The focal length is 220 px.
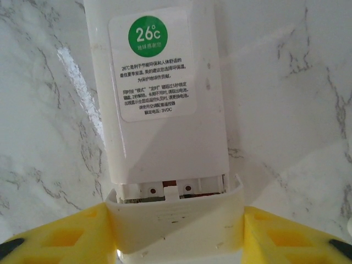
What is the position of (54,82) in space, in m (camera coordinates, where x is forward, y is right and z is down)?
(0.109, -0.062, -0.026)

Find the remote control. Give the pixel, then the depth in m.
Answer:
(159, 82), 0.086 m

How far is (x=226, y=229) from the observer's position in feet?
0.272

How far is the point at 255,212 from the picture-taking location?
8.3cm

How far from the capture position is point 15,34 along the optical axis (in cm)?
10.8

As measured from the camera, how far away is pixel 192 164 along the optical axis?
8.9 centimetres

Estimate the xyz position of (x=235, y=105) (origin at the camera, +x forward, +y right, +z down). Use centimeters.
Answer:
(10.3, 2.8, -1.4)

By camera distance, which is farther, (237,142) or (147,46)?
(237,142)

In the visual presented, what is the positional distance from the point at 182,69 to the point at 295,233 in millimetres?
69

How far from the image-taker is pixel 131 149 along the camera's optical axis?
91mm

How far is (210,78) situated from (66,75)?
73mm

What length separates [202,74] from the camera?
0.084 m

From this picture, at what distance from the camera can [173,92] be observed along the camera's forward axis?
86 mm

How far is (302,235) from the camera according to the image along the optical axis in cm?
6.6

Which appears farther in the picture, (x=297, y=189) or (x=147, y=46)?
(x=297, y=189)

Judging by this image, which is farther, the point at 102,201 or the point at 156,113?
the point at 102,201

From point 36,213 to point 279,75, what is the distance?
0.146 metres
